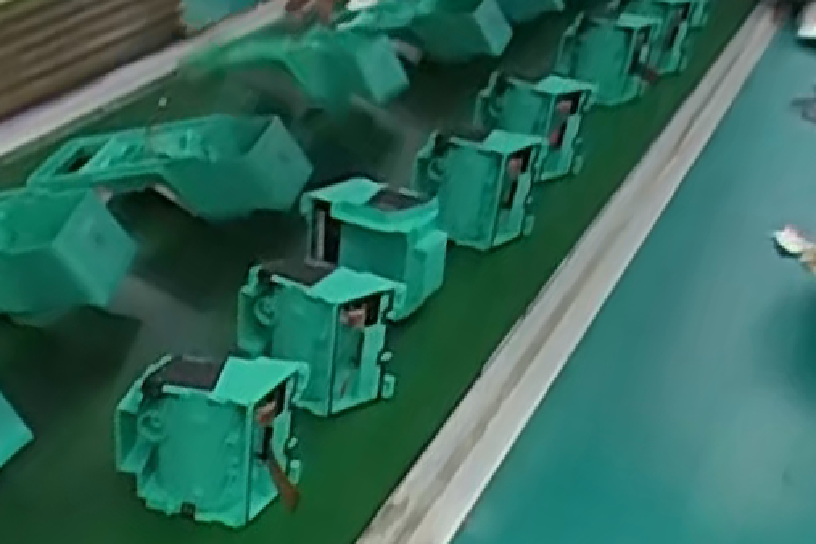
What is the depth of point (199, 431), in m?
0.515
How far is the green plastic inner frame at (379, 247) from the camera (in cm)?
69.3
